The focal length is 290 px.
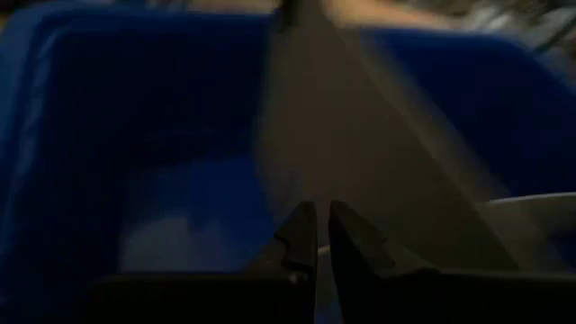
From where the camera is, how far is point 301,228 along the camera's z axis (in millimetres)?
79

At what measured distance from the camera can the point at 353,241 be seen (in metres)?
0.072

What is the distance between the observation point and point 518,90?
450 mm

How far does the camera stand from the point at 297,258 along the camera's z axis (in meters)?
0.063

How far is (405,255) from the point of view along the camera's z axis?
0.066m

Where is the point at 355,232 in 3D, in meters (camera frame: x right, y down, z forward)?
(0.017, 0.018, 0.077)

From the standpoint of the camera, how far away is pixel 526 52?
0.436 meters

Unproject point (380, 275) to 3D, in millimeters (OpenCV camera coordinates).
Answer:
(18, 23, 58)

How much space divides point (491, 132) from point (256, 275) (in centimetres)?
56.9

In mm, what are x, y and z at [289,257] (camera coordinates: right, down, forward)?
(0, 21, 64)

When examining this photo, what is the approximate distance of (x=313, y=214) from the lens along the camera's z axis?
0.088 metres

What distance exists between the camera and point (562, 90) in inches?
16.09

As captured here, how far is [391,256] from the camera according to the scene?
0.064m
